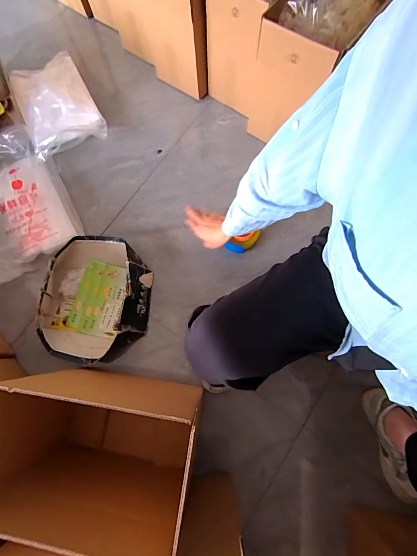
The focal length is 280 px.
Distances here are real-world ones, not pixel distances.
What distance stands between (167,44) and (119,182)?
45.8cm

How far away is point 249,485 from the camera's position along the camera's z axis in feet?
2.229

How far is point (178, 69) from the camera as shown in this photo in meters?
0.938

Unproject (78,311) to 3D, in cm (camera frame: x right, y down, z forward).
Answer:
(-37.9, 9.8, 79.1)

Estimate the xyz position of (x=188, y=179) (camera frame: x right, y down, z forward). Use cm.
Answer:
(-6.8, -32.3, 91.4)

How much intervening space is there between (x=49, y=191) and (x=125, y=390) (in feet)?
2.079

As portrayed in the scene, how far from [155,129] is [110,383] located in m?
0.835

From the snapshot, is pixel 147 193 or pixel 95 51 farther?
pixel 95 51

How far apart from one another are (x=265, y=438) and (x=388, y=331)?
0.560 metres

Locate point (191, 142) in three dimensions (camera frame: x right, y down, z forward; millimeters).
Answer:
(-60, -459, 947)

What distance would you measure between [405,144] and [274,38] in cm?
62.4

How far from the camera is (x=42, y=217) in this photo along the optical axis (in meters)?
0.828

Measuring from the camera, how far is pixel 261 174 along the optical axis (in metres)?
0.480

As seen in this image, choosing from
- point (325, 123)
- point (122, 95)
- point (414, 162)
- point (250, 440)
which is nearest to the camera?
point (414, 162)

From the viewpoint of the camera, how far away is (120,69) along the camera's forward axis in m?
1.039

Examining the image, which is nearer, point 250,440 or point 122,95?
point 250,440

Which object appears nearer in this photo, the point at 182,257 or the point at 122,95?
the point at 182,257

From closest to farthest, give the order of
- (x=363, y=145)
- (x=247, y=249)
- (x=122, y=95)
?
1. (x=363, y=145)
2. (x=247, y=249)
3. (x=122, y=95)

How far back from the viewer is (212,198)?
2.935ft

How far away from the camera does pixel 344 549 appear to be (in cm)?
68.3

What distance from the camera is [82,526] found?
0.435 meters

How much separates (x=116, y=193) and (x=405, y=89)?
0.830 metres

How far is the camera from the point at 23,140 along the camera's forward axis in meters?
0.902
